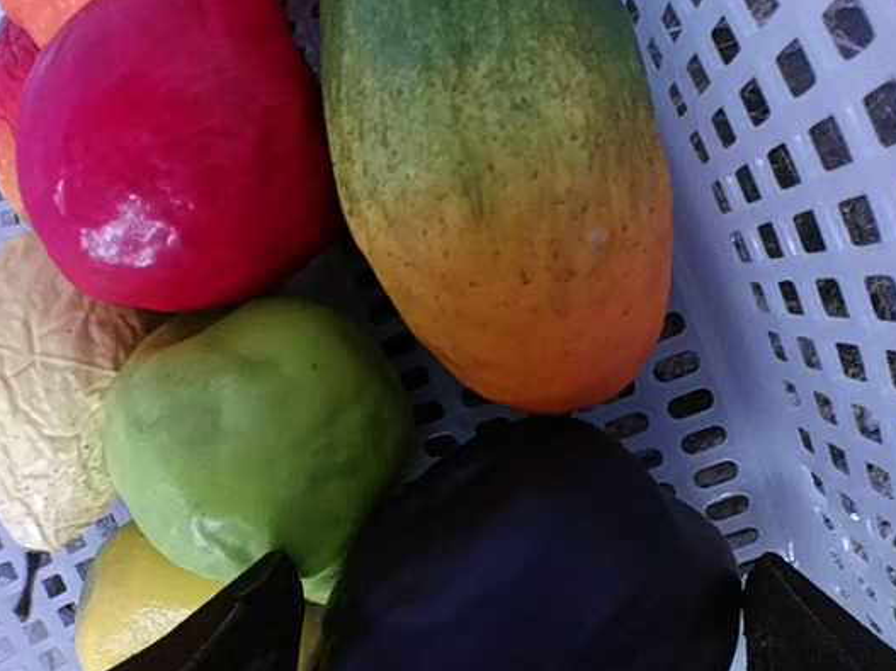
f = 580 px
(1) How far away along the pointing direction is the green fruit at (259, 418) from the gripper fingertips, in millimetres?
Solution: Looks like 15 millimetres.
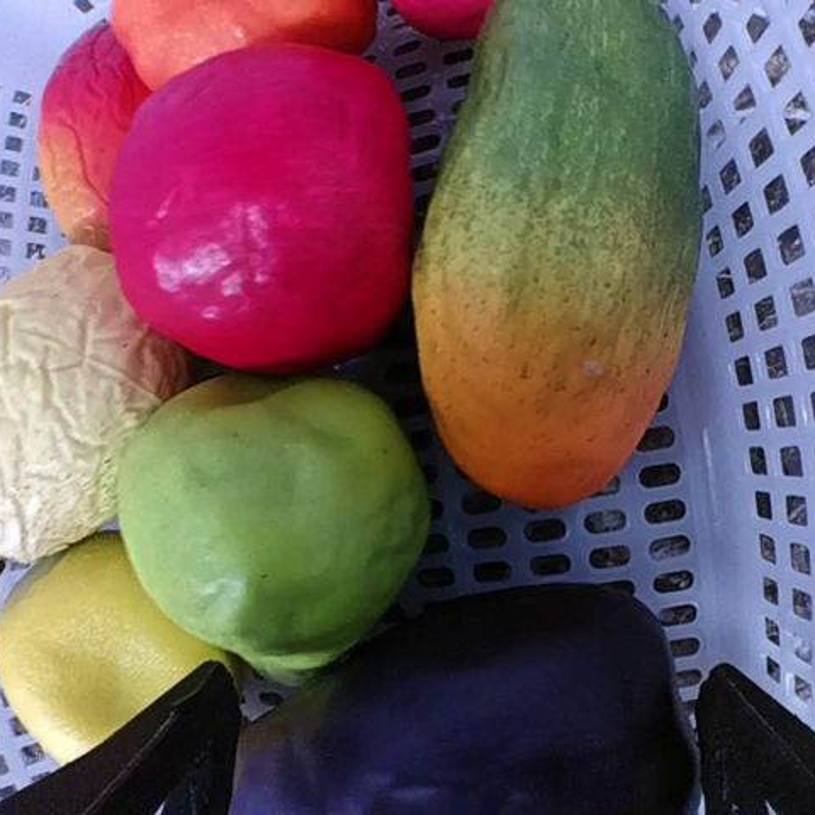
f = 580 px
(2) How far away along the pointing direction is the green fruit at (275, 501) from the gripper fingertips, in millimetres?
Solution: Looks like 25 millimetres.
